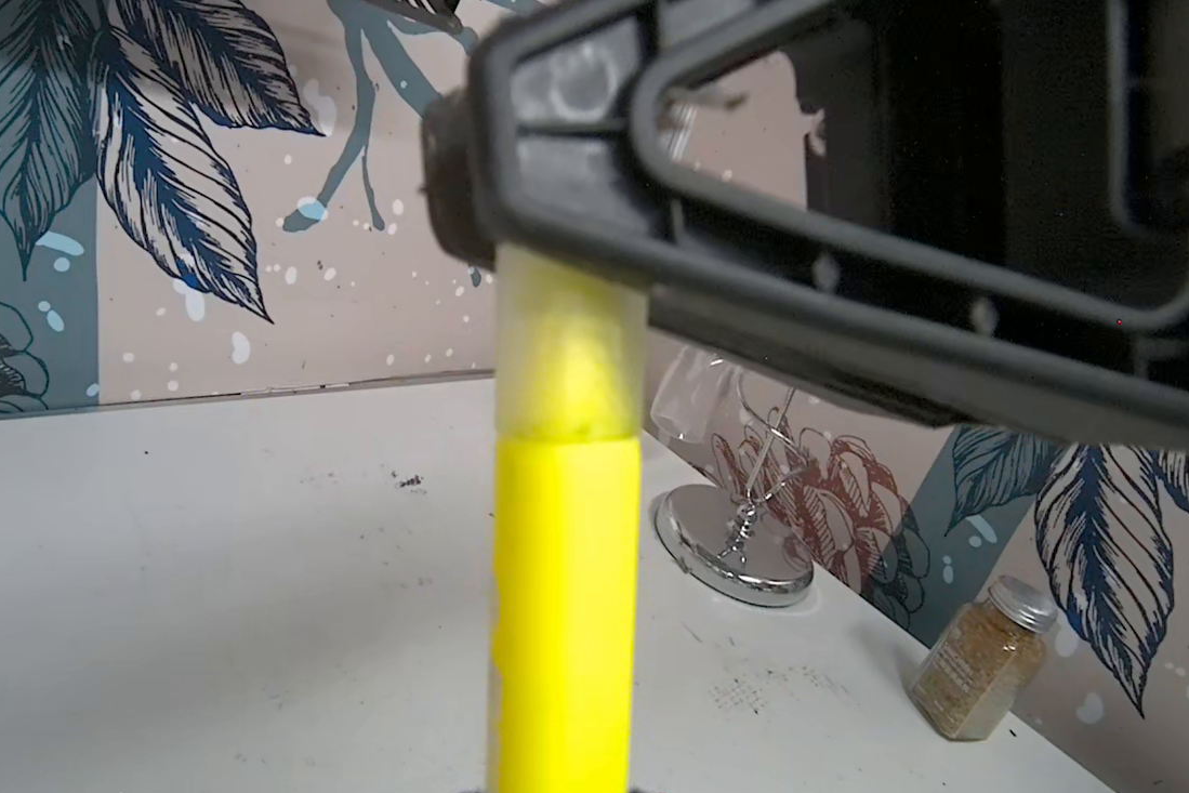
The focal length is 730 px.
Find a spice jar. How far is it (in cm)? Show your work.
Pixel: (987, 656)
Endpoints: (933, 725), (1038, 589)
Span in pixels = √((1038 − 933)² + (725 − 589)²) = 172 px
Physical span ≈ 12.2 cm
Depth = focal length × physical span / span in pixels = 730 × 12.2 / 172 = 51.8 cm
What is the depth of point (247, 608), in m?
0.44
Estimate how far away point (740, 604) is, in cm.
61.0
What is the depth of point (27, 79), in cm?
47.4
